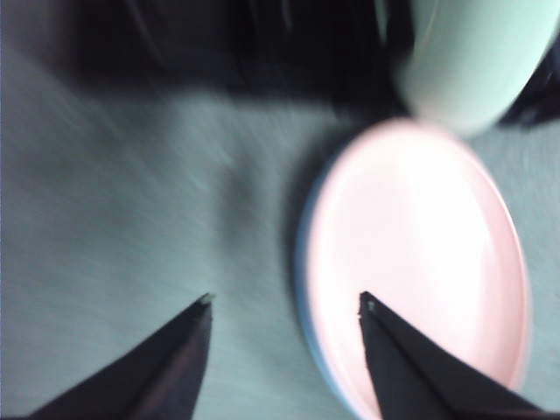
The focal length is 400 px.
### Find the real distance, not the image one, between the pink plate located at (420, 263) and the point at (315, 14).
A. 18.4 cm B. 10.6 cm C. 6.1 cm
A

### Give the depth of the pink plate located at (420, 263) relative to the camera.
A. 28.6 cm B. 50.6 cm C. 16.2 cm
A

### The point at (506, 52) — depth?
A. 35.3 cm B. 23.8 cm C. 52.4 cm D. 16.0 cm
D

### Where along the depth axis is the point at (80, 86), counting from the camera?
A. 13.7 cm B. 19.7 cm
B

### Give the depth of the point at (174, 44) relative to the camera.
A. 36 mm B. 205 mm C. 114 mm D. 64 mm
B

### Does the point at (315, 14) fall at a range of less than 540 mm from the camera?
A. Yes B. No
A

